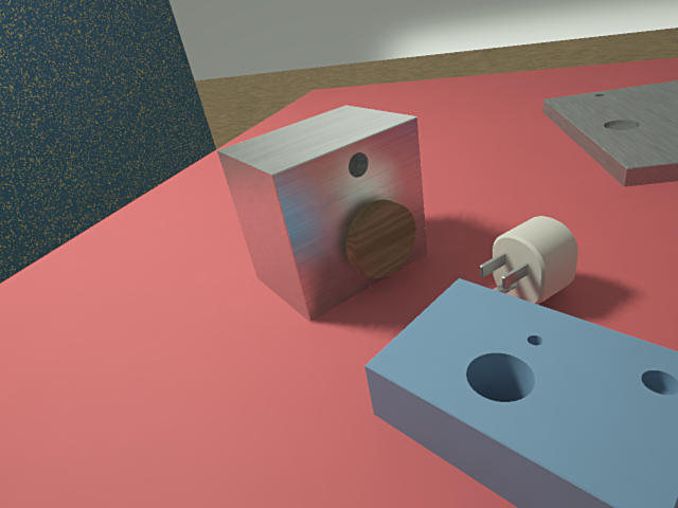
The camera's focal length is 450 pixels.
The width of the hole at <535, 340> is 0.2 inches.
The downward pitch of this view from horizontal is 31°.
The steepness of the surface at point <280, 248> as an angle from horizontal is 90°.
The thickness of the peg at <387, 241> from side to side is 1.7 inches.
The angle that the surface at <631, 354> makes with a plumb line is 90°.
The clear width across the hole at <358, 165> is 0.5 inches.
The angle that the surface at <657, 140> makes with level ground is 0°.
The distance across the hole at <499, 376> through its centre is 0.9 inches.
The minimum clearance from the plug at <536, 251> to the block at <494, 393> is 0.4 inches.
